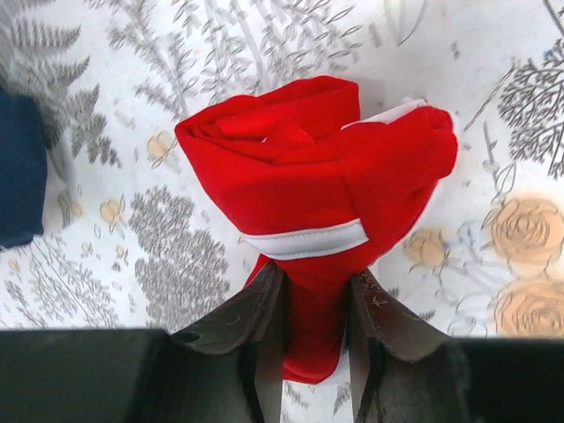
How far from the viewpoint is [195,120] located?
12.4cm

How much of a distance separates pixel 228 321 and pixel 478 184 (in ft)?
0.355

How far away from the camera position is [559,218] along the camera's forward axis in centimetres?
13.3

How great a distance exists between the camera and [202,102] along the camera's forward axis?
178mm

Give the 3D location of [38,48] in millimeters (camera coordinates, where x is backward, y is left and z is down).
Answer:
(-205, 119, -80)

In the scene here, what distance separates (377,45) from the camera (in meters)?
0.138

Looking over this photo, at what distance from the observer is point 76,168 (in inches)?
9.00

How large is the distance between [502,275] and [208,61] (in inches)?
5.98

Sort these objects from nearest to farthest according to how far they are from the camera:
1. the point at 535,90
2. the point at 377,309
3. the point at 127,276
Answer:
the point at 377,309 → the point at 535,90 → the point at 127,276

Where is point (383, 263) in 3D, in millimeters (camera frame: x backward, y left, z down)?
(-171, -46, 23)

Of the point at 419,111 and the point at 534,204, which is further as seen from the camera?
the point at 534,204

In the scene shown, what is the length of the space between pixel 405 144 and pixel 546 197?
7.8cm

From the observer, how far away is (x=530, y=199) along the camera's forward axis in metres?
0.135

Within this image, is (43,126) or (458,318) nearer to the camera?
(458,318)

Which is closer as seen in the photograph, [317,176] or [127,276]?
[317,176]

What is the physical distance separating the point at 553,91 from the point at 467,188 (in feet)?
0.141

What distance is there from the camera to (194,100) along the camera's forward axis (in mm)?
180

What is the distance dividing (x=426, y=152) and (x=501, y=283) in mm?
91

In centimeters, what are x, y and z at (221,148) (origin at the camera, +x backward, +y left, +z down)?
(-11.4, 1.7, -1.8)

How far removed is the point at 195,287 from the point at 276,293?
0.134m

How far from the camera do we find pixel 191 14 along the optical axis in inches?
6.46

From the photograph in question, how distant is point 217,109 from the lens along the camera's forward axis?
0.124 meters

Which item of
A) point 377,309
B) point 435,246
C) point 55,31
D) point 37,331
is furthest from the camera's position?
point 55,31
